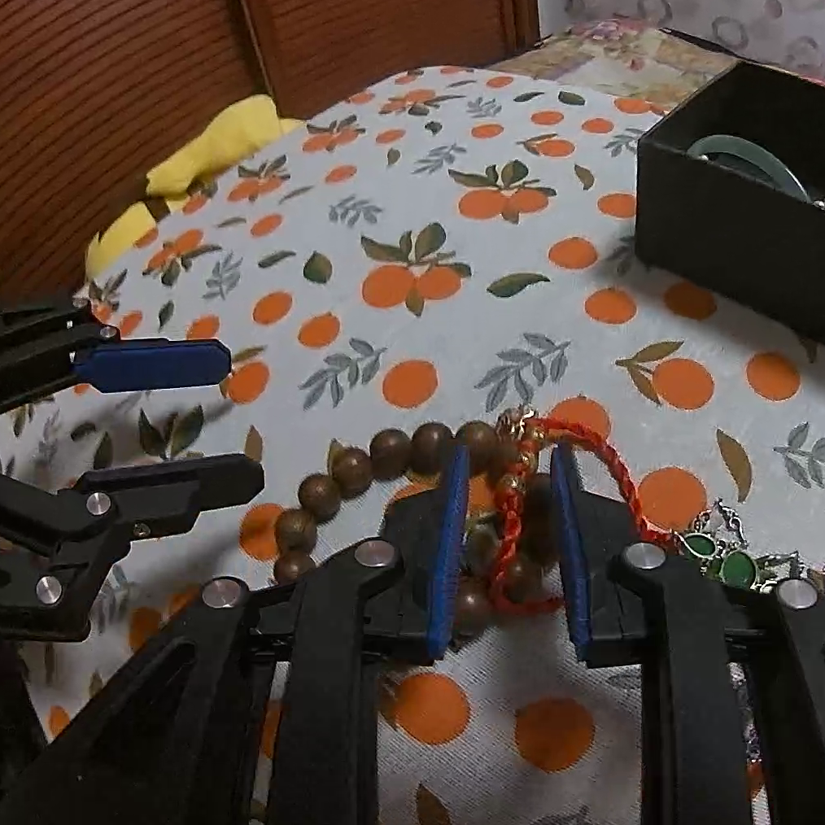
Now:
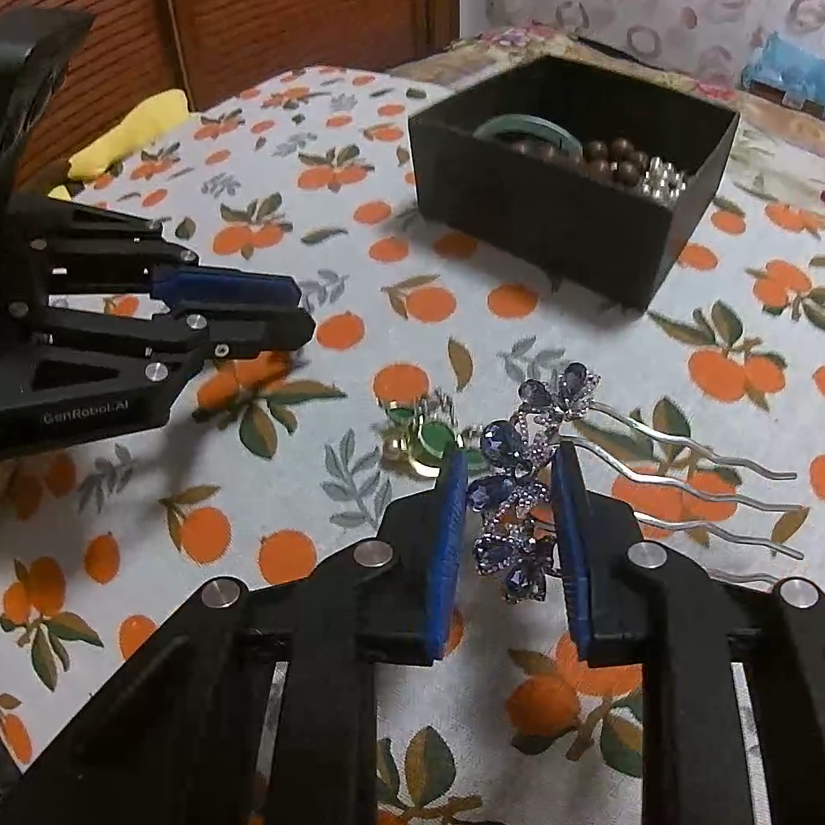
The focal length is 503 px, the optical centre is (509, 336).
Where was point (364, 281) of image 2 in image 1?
[591, 351]
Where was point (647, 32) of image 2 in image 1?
[732, 24]
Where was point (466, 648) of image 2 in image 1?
[767, 793]
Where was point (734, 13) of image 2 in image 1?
[818, 1]
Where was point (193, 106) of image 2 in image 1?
[283, 113]
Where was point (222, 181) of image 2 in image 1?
[355, 205]
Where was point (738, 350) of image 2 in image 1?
out of view
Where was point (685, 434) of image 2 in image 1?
out of view
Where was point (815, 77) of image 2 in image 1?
out of view
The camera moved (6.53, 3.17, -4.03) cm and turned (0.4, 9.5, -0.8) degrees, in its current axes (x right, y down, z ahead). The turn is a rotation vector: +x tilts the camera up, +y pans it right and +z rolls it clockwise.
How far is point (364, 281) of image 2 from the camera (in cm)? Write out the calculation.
In image 1: (591, 351)
Lens distortion: small
Without the rotation = (591, 351) rotated by (-0.4, -9.5, 0.8) degrees = (507, 355)
Disparity in x = 507 - 364 = 143 px
Pixels from centre = 507 - 509 = -2 px
Depth = (focal length · move right - pixels from centre · move ahead) / disparity = (503 · 6.53 - (-2) · (-4.03)) / 143 = (3284.59 - 8.06) / 143 = 3276.53 / 143 = 22.9 cm
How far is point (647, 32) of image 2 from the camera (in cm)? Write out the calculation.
In image 1: (732, 24)
Lens distortion: too large to triangulate
Depth ≈ 173.9 cm
